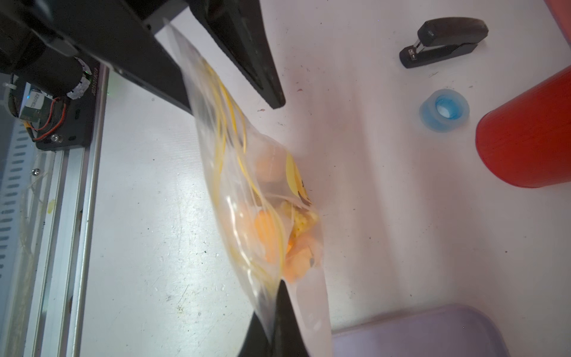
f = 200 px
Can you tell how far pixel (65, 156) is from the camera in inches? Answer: About 10.9 inches.
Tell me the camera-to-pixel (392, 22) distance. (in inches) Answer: About 12.7 inches.
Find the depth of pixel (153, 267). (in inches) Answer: About 9.6 inches.
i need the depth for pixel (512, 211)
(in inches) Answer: About 9.9 inches.
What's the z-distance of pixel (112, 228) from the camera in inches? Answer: About 10.0 inches.
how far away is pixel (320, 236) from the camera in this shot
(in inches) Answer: About 9.8 inches.
